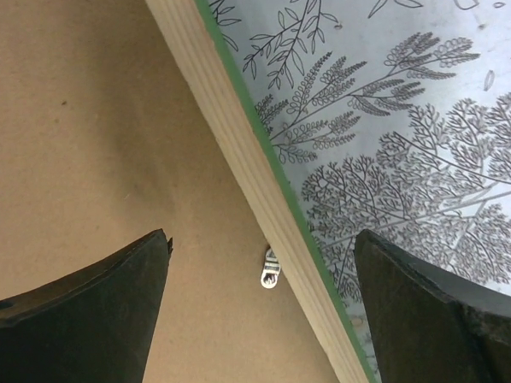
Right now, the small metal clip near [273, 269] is 3.7 cm from the gripper tips.
